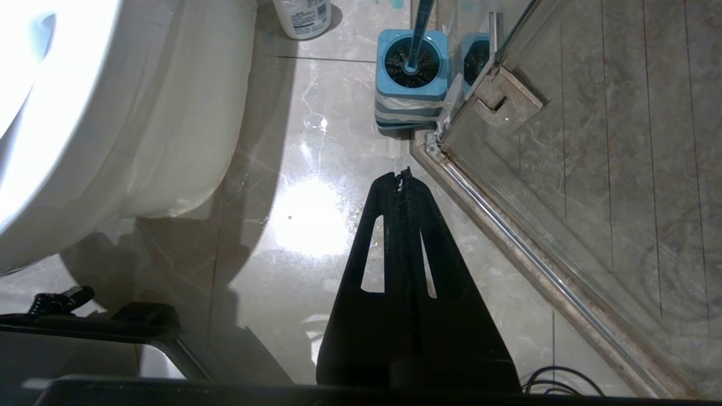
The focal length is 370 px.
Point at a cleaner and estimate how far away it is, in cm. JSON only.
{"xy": [301, 17], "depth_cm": 60.1}
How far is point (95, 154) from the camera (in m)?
0.271
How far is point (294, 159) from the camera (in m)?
0.639
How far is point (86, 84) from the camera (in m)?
0.251
